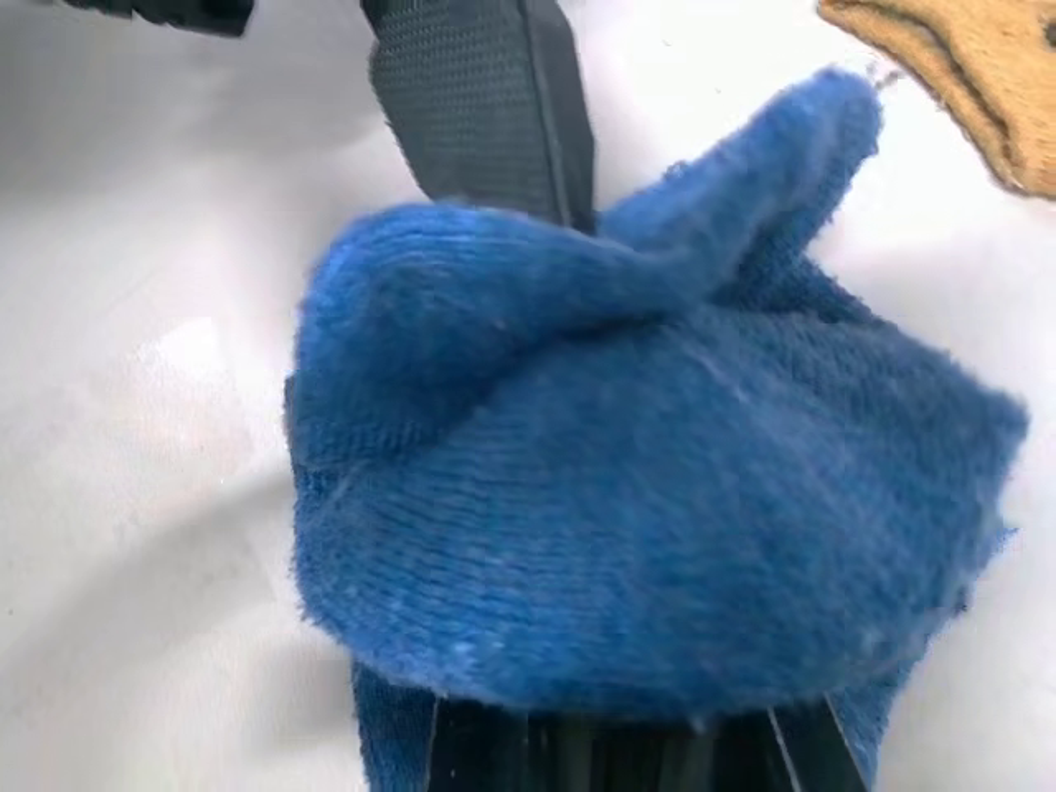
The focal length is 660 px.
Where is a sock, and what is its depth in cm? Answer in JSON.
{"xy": [662, 494], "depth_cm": 5.5}
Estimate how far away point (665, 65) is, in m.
0.149
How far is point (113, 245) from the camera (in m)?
0.137
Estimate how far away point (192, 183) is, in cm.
14.3
